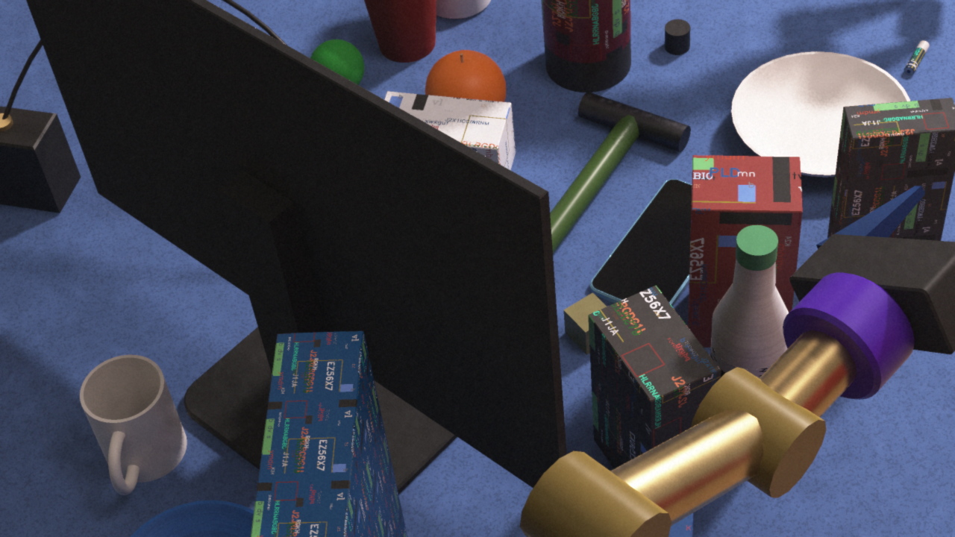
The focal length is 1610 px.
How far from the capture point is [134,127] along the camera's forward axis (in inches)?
50.80

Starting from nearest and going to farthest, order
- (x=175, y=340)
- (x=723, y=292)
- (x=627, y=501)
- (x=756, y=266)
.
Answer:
1. (x=627, y=501)
2. (x=756, y=266)
3. (x=723, y=292)
4. (x=175, y=340)

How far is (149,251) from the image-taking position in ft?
5.034

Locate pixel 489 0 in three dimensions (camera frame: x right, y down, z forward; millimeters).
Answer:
(12, -288, 1726)

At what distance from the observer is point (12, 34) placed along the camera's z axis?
1.766m

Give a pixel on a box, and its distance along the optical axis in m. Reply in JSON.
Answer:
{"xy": [644, 375], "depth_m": 1.183}

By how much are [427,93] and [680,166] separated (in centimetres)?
25.6

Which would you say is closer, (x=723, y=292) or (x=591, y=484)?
(x=591, y=484)

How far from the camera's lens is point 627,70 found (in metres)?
1.638

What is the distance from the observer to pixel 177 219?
1.354m

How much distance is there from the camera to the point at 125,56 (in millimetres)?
1215

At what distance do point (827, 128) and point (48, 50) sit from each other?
0.735 metres

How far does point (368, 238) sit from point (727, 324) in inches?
11.47

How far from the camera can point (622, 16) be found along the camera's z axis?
5.172ft

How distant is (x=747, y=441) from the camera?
0.891 meters

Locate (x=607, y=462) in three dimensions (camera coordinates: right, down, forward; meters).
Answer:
(0.108, 0.161, 1.334)

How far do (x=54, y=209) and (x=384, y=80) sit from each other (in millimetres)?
358

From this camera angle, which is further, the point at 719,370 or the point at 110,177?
the point at 110,177
